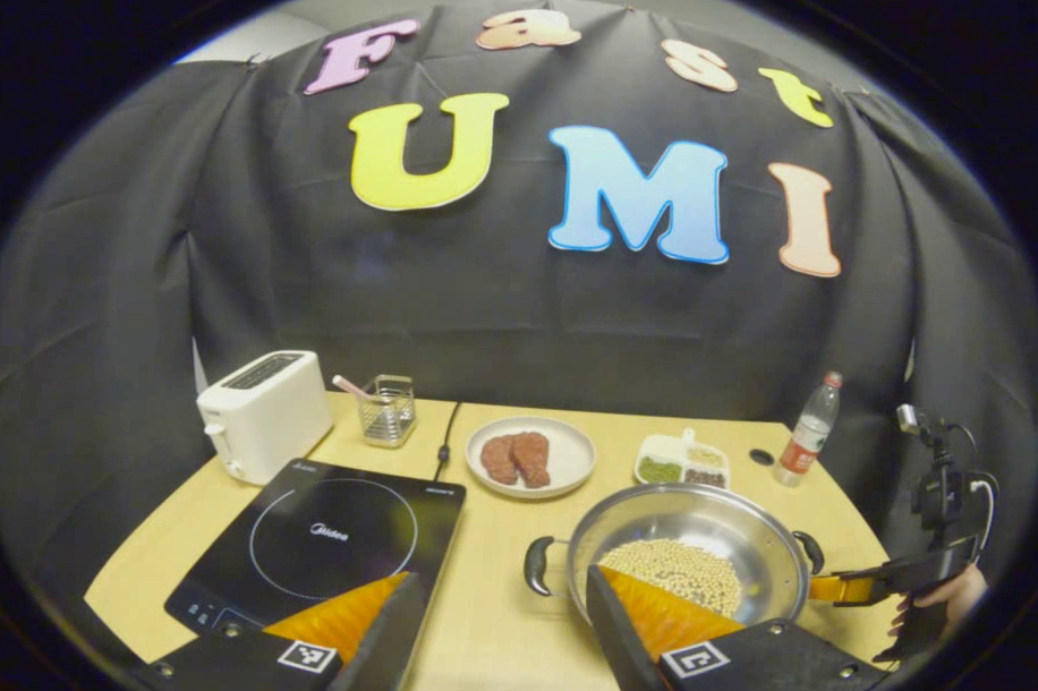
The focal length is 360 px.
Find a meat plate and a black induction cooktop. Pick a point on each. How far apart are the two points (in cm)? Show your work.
Meat plate: pixel (572, 451), depth ~ 59.7 cm
Black induction cooktop: pixel (341, 525), depth ~ 36.8 cm
Gap in the image plane ~ 31.0 cm
Depth gap = 59.7 - 36.8 = 22.9 cm
Distance = sqrt(gap in the image plane**2 + depth gap**2) = sqrt(31.0**2 + 22.9**2) = 38.5 cm
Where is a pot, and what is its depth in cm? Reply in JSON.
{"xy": [694, 513], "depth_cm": 39.2}
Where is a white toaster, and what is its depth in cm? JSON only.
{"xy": [265, 406], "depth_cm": 45.7}
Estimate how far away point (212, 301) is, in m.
0.69
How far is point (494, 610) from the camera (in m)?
0.32
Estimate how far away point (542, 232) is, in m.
0.63
